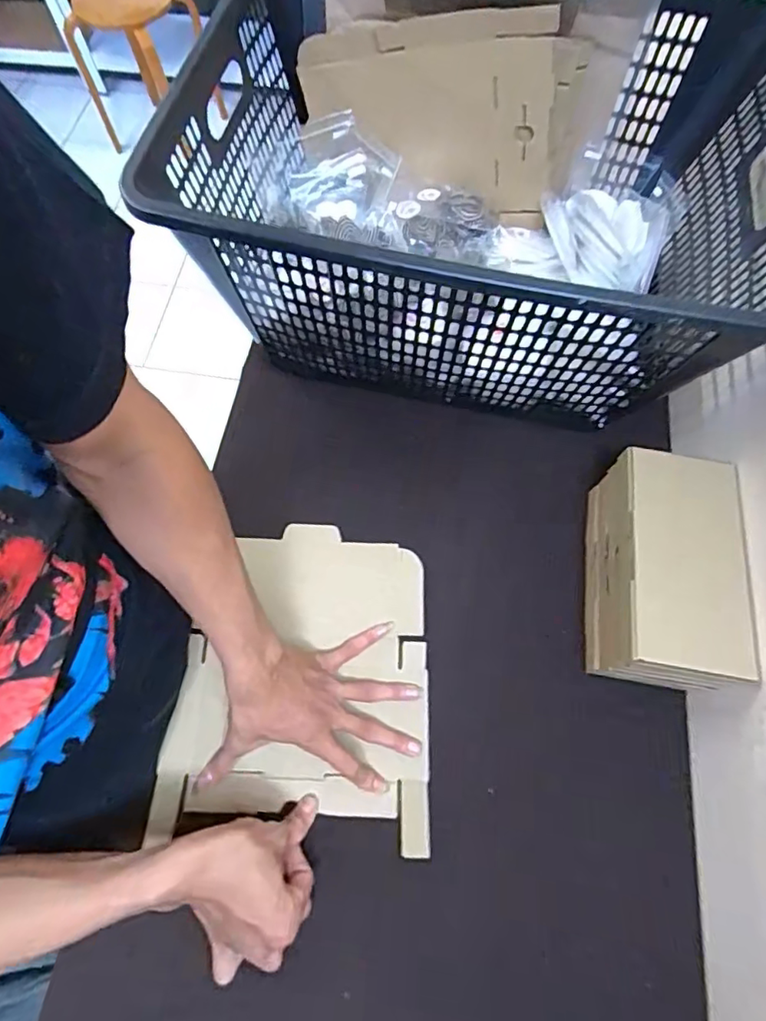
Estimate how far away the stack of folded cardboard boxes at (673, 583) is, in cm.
55.6
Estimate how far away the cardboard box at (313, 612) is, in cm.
57.5
